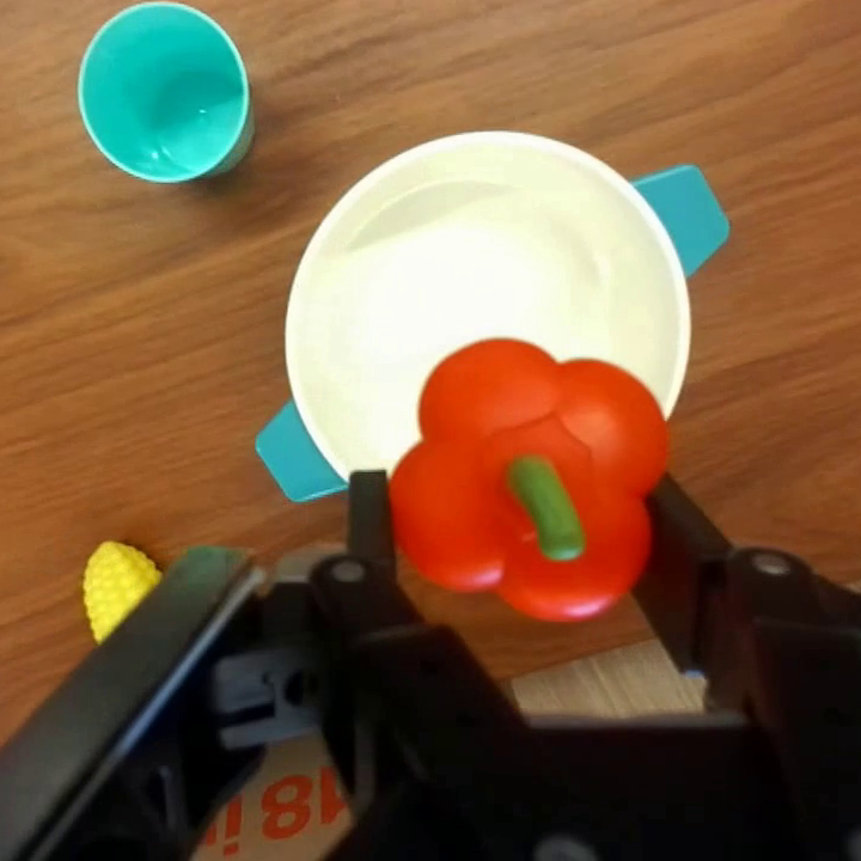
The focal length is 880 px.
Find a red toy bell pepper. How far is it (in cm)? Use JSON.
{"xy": [527, 476], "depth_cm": 13.7}
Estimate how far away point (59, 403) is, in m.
0.345
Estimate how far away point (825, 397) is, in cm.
34.1
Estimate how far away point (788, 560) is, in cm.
12.7
